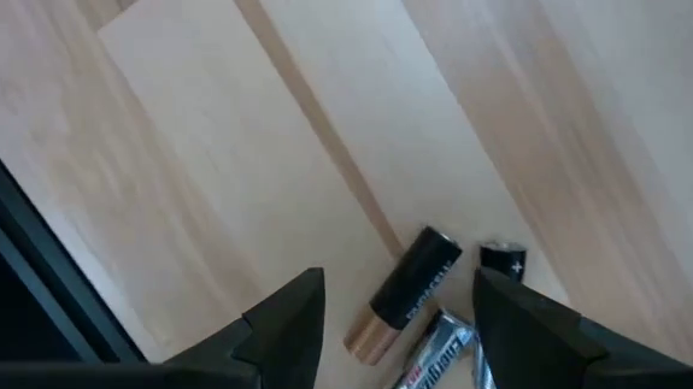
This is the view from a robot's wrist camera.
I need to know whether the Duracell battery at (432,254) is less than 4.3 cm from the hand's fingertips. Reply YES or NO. YES
